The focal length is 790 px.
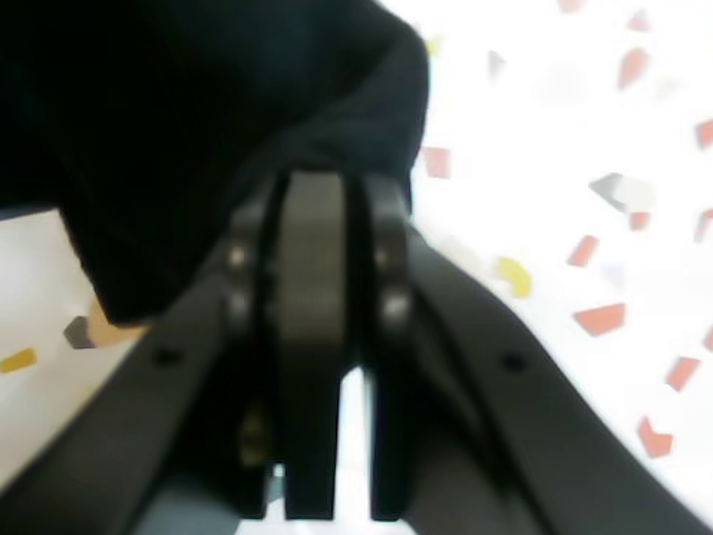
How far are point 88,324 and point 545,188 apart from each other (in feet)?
0.388

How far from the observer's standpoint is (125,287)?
0.183 m

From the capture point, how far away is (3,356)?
0.615 ft

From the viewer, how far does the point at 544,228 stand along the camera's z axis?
0.660ft

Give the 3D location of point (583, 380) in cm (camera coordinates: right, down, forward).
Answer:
(5.8, 2.9, 20.3)

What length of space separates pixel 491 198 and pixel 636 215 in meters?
0.038

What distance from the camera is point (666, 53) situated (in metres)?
0.203

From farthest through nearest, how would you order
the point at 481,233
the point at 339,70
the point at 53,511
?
the point at 481,233 > the point at 339,70 > the point at 53,511

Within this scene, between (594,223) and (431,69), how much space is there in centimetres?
5.7

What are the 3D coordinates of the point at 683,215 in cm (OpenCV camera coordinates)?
(8.4, -1.3, 20.5)

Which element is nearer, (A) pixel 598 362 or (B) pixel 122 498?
(B) pixel 122 498

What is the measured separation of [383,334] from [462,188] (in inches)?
4.53

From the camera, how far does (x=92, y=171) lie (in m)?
0.170

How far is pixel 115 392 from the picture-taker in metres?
0.078

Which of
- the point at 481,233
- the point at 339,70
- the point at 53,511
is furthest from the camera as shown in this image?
the point at 481,233

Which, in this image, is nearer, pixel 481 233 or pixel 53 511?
pixel 53 511

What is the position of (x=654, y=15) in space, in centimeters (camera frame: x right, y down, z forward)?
(7.5, -6.3, 20.2)

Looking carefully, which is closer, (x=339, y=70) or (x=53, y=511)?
(x=53, y=511)

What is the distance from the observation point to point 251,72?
0.162 metres

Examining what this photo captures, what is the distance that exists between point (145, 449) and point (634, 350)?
0.162 metres

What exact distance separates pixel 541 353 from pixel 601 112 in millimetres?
133

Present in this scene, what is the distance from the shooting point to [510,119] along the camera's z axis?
0.654 feet

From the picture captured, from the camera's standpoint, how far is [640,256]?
0.204 m
